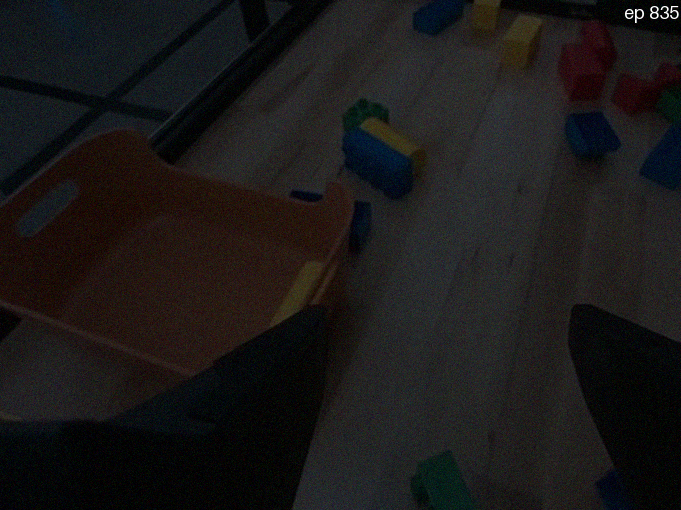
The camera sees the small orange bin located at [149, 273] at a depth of 35 centimeters.
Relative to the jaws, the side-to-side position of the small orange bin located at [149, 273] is 20 centimeters to the left.
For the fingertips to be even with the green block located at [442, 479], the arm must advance 9 centimeters.
